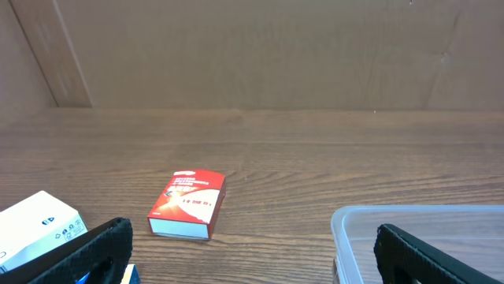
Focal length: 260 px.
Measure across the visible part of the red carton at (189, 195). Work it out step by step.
Physical span ≈ 9.0 cm
Edges: (175, 237), (198, 169)
Span in the image = √((198 - 175)² + (237 - 169)²) = 72 px
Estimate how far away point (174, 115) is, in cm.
58.8
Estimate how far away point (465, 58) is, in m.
0.54
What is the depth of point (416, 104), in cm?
59.9
